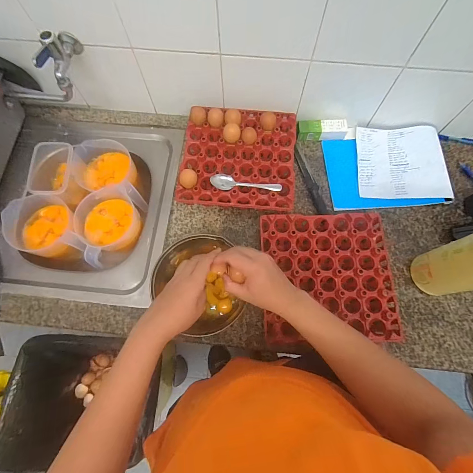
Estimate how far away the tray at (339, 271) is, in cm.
63.1
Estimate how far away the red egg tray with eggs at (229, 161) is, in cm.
71.7
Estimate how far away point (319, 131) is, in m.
0.735
